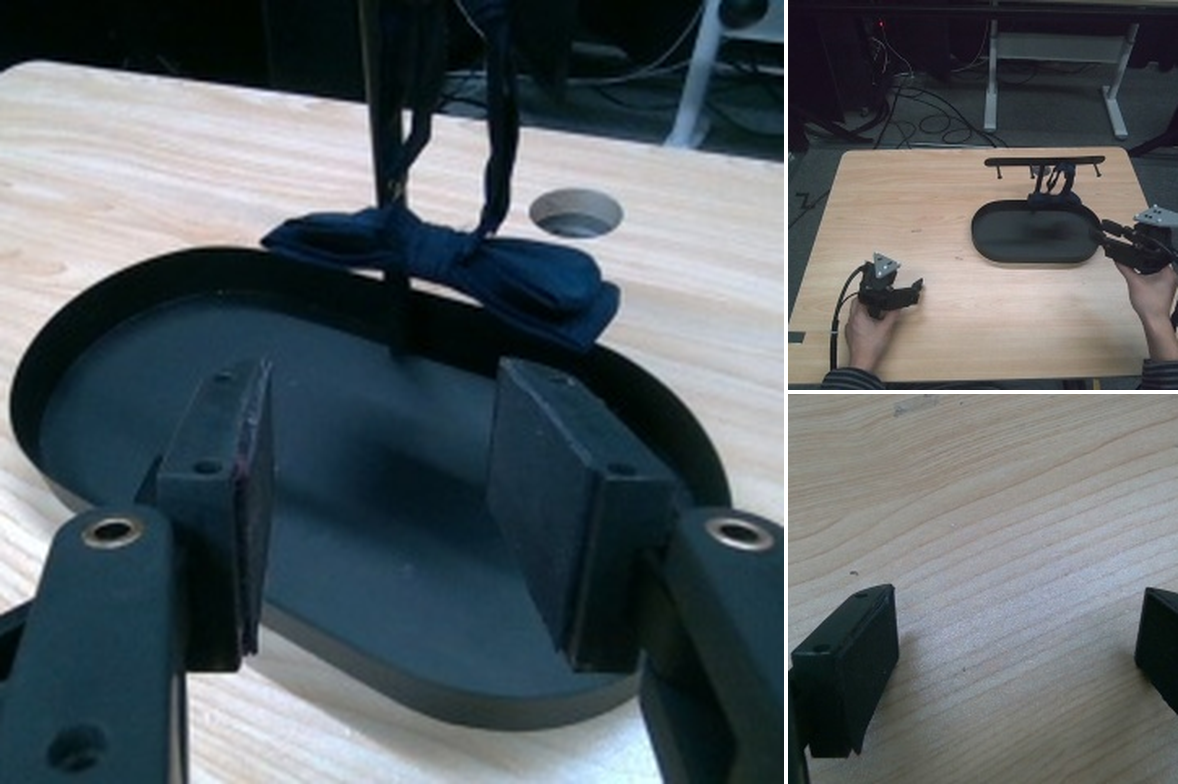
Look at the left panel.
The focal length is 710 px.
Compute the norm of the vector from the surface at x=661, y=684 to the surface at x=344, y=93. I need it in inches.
68.9 inches
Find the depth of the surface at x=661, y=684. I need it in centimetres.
7.4 centimetres
